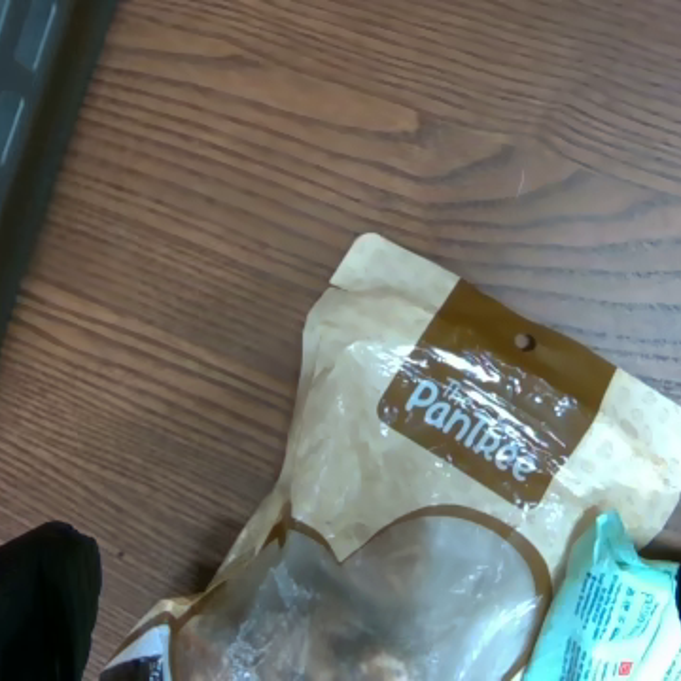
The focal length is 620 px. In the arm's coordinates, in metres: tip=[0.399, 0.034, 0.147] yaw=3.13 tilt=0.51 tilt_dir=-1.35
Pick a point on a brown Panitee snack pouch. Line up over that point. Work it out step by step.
Brown Panitee snack pouch: pixel (479, 436)
Going straight down, the gripper lands at: (425, 450)
Offset right in the image ≈ 0.020 m
Offset up in the image ≈ 0.005 m
Image right, in the arm's axes = (cos(yaw), sin(yaw)) = (cos(3.13), sin(3.13)) = (-1.000, 0.012)
Image up, in the arm's axes = (-sin(yaw), cos(yaw)) = (-0.012, -1.000)
Move = offset right * image right + offset up * image up = 0.020 * (-1.000, 0.012) + 0.005 * (-0.012, -1.000) = (-0.020, -0.005) m
Target = tip + move = (0.399, 0.034) + (-0.020, -0.005) = (0.379, 0.029) m
Distance to move = sqrt((-0.020)^2 + (-0.005)^2) = 0.021 m
Lined up to begin with (within 0.02 m)? 0.021 >= 0.02, so no
